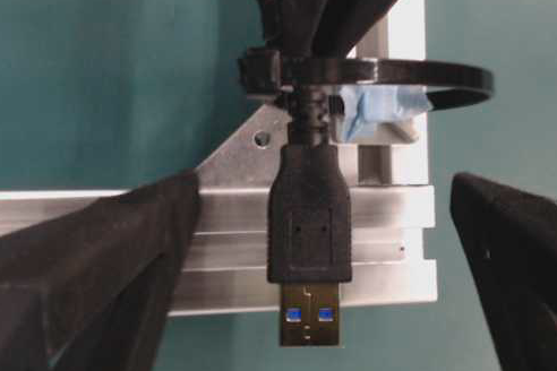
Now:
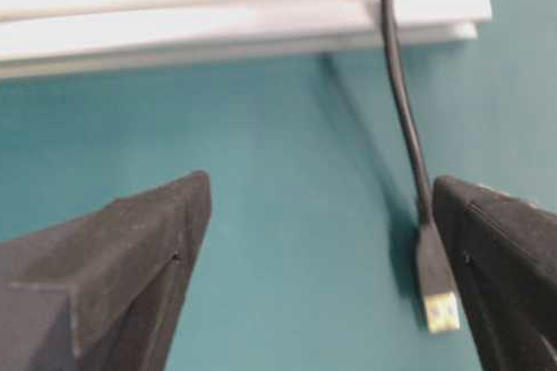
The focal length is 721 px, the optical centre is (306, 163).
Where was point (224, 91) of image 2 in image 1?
hidden
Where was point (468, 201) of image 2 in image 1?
on the gripper
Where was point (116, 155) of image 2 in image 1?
out of view
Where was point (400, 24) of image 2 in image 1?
hidden
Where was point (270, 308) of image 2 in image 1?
out of view
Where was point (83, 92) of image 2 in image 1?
out of view
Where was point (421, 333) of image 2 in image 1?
out of view
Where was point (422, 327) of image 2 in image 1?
out of view
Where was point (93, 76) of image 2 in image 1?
out of view
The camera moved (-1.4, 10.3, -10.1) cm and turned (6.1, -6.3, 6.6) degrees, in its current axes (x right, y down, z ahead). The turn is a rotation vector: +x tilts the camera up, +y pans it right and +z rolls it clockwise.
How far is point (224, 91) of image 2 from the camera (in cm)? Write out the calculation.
Same point in image 1: hidden, so can't triangulate
Depth by eye ~ 28.5 cm
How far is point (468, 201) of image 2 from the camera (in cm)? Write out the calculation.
Same point in image 1: it moves with the camera, so can't triangulate
Depth by eye ~ 13.7 cm
